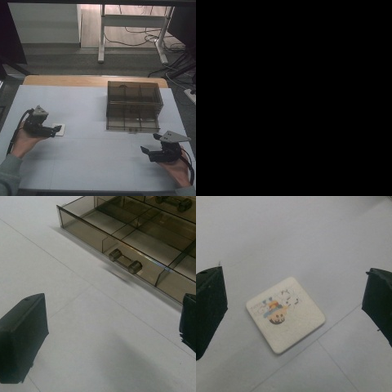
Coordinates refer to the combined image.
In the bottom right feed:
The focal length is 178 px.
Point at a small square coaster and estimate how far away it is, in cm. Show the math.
Location: (286, 314)
Endpoints: (268, 289), (302, 338)
Size in the image = sqrt((302 - 268)**2 + (338 - 289)**2) = 60 px
Real size ~ 5.7 cm
Distance from the camera = focal length * real size / size in the image = 178 * 5.7 / 60 = 16.9 cm
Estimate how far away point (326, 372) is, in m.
0.149
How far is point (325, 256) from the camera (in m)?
0.197
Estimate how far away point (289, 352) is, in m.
0.155
